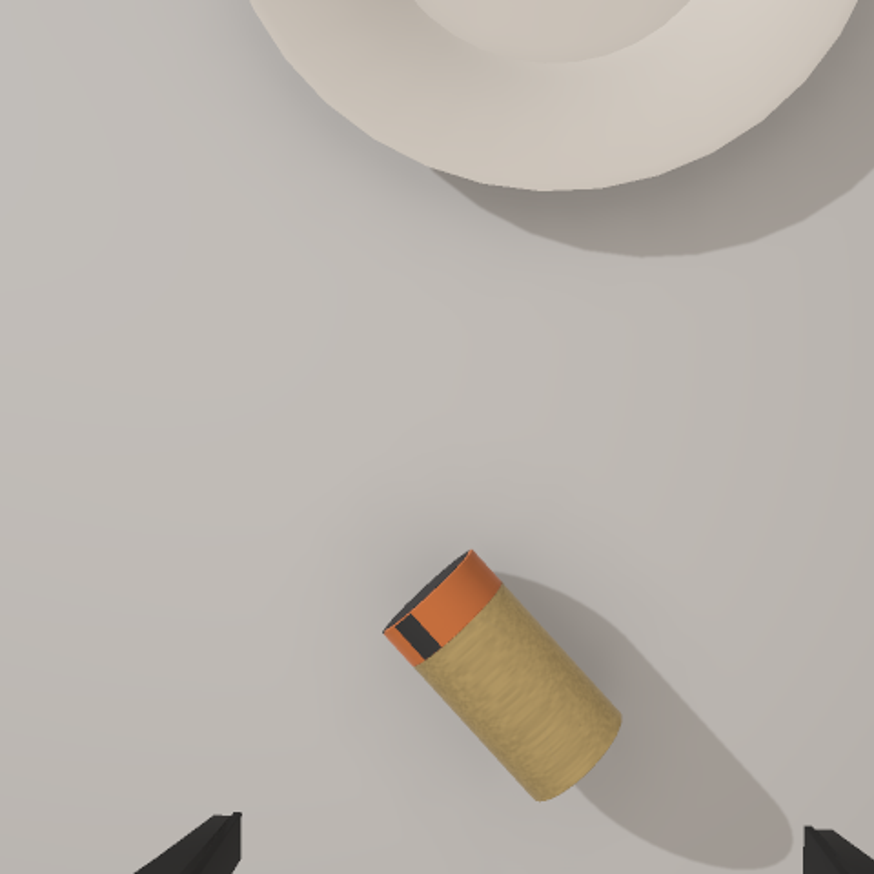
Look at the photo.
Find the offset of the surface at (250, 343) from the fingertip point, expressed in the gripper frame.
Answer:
7.7cm left, 8.4cm up, 13.1cm forward
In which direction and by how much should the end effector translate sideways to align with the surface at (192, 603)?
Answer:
9.3cm left
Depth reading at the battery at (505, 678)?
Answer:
approximately 22.9cm
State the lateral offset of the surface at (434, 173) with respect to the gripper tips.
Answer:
2.3cm left
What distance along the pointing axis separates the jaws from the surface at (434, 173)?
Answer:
approximately 13.4cm
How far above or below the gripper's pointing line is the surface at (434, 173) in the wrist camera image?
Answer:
13.3cm up
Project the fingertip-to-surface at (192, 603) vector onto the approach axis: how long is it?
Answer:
approximately 12.9cm
